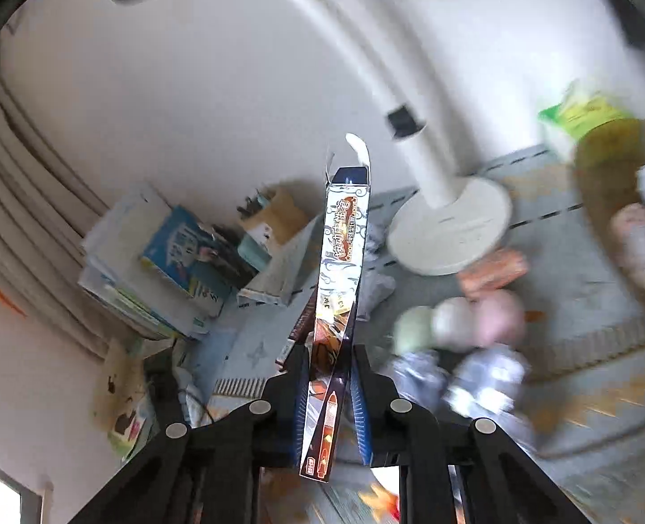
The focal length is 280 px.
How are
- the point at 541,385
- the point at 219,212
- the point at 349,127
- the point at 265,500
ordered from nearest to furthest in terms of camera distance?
the point at 541,385
the point at 265,500
the point at 349,127
the point at 219,212

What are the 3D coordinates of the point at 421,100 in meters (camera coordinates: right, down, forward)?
(0.128, -0.214, 0.301)

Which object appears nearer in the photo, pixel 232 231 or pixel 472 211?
pixel 472 211

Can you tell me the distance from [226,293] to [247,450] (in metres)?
0.549

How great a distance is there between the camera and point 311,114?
0.351 metres

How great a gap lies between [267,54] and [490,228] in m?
0.352

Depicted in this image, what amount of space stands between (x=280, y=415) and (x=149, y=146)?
56.0 centimetres

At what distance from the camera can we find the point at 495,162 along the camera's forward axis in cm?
32.2

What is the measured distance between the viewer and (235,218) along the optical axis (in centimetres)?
53.2

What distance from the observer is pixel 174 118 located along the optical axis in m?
0.383

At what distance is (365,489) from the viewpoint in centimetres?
16.3

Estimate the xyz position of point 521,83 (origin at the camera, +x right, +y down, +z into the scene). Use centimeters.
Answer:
(25.6, -24.1, 23.2)

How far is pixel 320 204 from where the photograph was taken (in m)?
0.467

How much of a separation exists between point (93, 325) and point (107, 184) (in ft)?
1.159

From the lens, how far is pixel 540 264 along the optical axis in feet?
0.651

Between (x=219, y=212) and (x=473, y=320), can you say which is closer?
(x=473, y=320)

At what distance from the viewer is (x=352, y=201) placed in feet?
0.368

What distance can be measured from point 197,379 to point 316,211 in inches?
14.46

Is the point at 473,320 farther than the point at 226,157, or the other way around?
the point at 226,157

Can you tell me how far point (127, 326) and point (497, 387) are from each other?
2.456 feet

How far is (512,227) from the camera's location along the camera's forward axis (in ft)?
0.803

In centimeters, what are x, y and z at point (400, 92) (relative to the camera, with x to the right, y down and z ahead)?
(8.2, -18.2, 24.5)

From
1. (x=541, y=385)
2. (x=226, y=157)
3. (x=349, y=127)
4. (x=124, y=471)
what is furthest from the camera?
(x=226, y=157)
